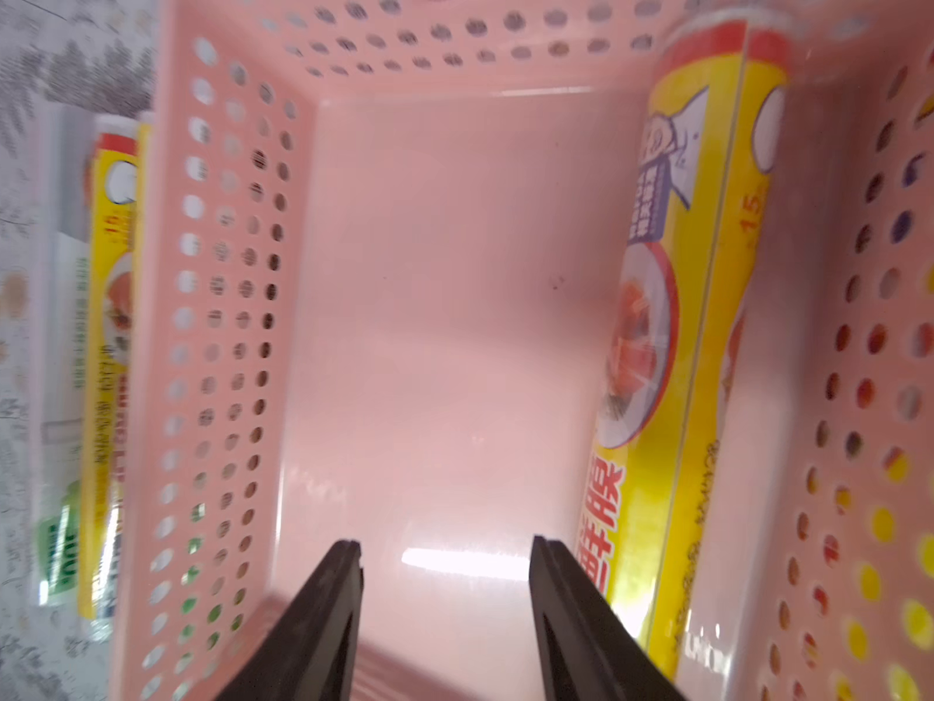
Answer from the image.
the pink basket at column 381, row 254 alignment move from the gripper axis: 3.5 cm left, then 3.2 cm up.
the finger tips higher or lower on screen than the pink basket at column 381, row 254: Lower.
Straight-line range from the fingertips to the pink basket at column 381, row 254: 16.0 cm.
